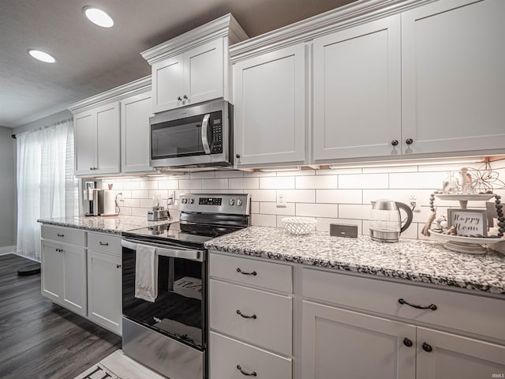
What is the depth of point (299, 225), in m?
1.542
